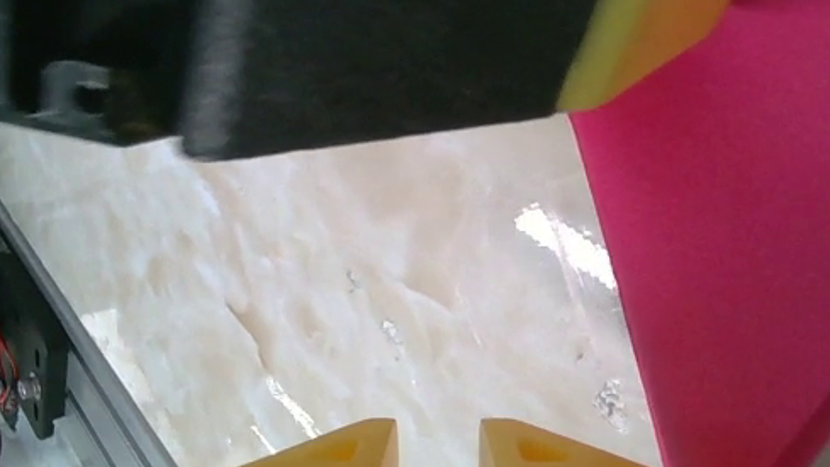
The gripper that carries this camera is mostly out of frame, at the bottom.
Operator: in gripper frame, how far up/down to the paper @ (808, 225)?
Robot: It's 3.0 centimetres up.
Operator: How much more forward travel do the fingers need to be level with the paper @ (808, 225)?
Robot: 1.1 centimetres along the approach axis.
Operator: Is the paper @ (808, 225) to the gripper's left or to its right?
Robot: Right, that's it.
